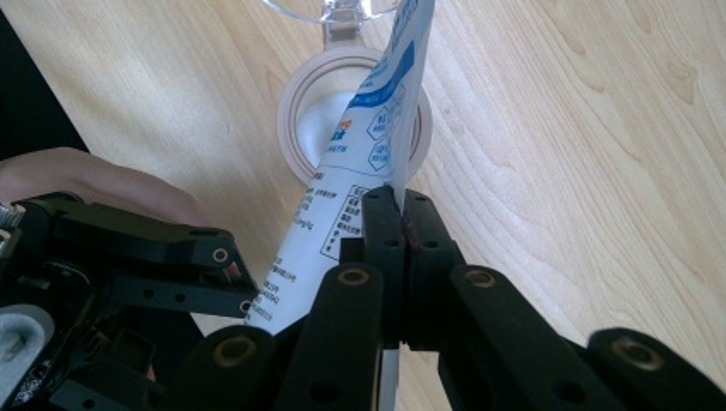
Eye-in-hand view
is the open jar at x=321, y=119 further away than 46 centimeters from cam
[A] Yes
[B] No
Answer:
B
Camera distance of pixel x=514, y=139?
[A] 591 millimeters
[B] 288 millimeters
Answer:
B
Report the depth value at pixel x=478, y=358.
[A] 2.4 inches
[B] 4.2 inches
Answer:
A
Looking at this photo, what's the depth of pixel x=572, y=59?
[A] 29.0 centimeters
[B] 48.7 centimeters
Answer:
A
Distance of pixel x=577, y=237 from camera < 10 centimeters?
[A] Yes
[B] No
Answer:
B
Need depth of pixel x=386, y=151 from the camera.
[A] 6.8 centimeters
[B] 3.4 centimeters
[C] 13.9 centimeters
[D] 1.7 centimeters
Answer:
C
